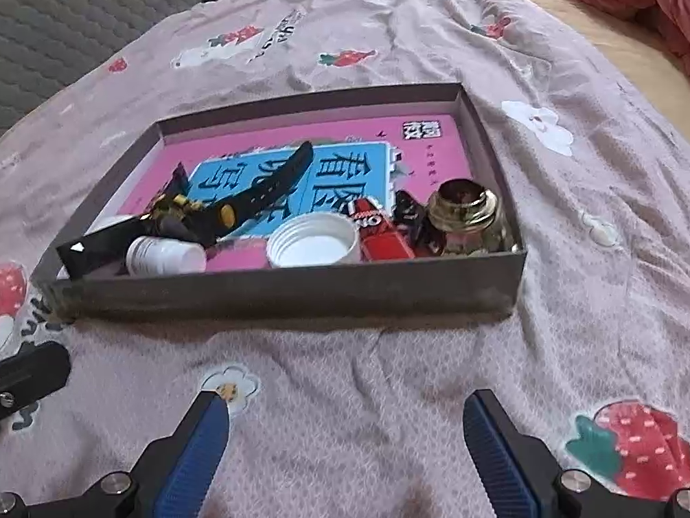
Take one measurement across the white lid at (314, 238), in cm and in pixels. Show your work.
Actual size ≈ 5.1 cm
Edge pixels: (267, 241), (358, 236)
Size in pixels = √((358 - 267)² + (241 - 236)²) = 91 px
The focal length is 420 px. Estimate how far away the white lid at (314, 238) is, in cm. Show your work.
Distance from the camera = focal length · actual size / size in pixels = 420 · 5.1 / 91 = 23.5 cm
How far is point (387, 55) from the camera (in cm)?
47.3
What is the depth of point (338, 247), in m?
0.23
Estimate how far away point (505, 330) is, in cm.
20.1
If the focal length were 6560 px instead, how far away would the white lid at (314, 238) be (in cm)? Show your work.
Distance from the camera = focal length · actual size / size in pixels = 6560 · 5.1 / 91 = 367.6 cm
